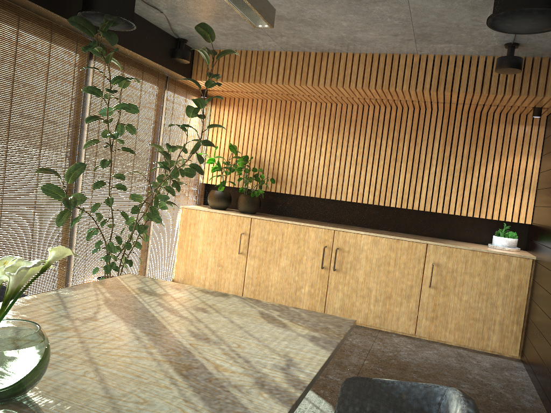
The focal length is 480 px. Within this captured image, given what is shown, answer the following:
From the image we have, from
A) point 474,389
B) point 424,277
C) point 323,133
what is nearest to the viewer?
point 474,389

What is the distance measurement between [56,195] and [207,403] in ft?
11.9

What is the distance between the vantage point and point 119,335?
2388 mm

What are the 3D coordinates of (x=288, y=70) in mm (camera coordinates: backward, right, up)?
(-6182, 164, 1760)

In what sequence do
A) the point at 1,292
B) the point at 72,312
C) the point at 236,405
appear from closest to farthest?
the point at 236,405
the point at 72,312
the point at 1,292

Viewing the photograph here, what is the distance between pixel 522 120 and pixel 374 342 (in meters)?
3.51

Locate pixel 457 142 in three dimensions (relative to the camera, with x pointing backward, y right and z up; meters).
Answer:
(-6.57, 2.50, 0.88)

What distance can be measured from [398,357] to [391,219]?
91.1 inches

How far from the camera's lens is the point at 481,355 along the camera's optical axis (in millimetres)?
5779

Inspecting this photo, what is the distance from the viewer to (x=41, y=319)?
249 centimetres

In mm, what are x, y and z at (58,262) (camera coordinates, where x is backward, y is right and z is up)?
(-5093, -2312, -600)

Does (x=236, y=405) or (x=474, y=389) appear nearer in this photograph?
(x=236, y=405)

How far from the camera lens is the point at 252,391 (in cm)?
193

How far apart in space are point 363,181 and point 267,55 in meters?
2.26

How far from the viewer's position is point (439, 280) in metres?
6.08

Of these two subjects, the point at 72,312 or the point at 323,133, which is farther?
the point at 323,133

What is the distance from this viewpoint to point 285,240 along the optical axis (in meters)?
6.77

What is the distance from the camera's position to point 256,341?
8.32 feet

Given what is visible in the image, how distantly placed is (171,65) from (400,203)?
3668 mm

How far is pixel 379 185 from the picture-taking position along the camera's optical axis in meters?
6.92

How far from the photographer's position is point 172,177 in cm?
488

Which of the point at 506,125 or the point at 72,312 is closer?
the point at 72,312

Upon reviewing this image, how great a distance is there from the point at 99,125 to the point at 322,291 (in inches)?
141
